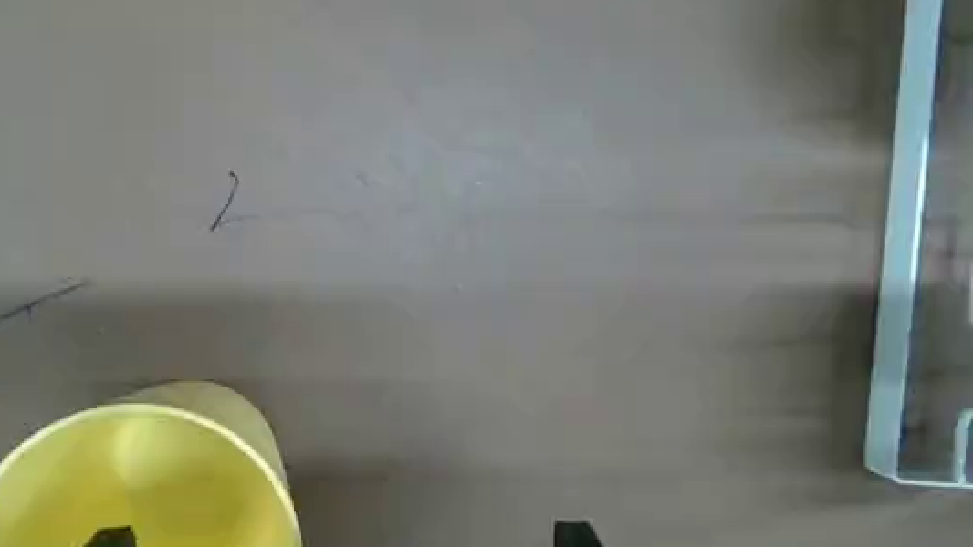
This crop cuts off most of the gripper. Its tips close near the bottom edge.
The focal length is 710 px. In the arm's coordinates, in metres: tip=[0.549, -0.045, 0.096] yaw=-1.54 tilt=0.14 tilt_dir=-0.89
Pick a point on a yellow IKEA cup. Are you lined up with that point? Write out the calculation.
Yellow IKEA cup: at (176, 464)
Going straight down, the gripper lands at: (338, 429)
Gap right in the image ≈ -0.055 m
Gap up in the image ≈ -0.009 m
Image right, in the arm's axes = (cos(yaw), sin(yaw)) = (cos(-1.54), sin(-1.54)) = (0.031, -1.000)
Image up, in the arm's axes = (-sin(yaw), cos(yaw)) = (1.000, 0.031)
Move = gap right × image right + gap up × image up = -0.055 × (0.031, -1.000) + (-0.009) × (1.000, 0.031) = (-0.011, 0.055) m
Target = tip + move = (0.549, -0.045) + (-0.011, 0.055) = (0.538, 0.010) m
Length of the move = √((-0.011)² + 0.055²) = 0.056 m
Lined up (within 0.02 m)? 0.056 ≥ 0.02, so no
